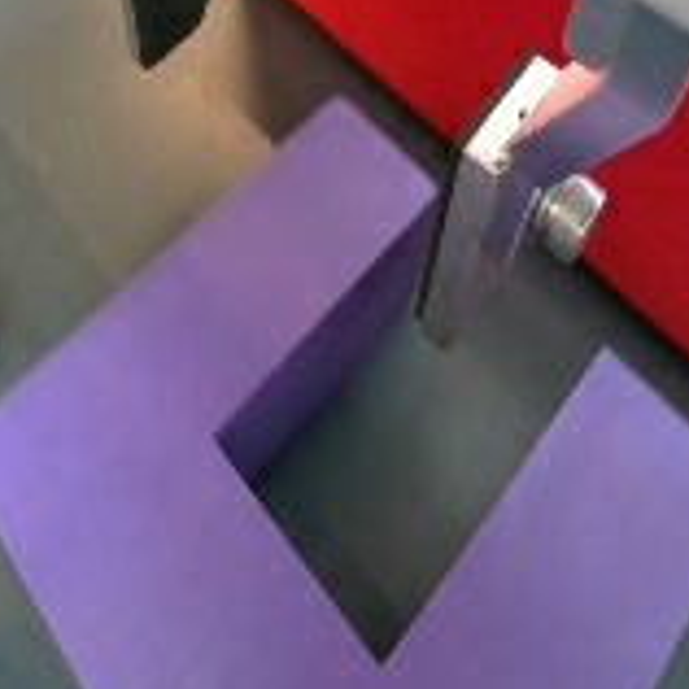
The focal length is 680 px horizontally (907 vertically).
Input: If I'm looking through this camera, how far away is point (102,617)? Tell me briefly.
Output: 4.1 in, roughly.
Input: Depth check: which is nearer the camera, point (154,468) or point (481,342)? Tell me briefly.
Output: Point (154,468) is in front.
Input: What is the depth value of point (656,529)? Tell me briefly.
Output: That's 4.8 in.
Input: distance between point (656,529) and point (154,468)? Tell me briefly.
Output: Best guess: 3.3 in.
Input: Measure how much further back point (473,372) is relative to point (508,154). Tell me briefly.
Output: Close to 2.1 in.
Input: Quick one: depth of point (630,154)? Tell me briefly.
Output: Roughly 6.1 in from the viewpoint.
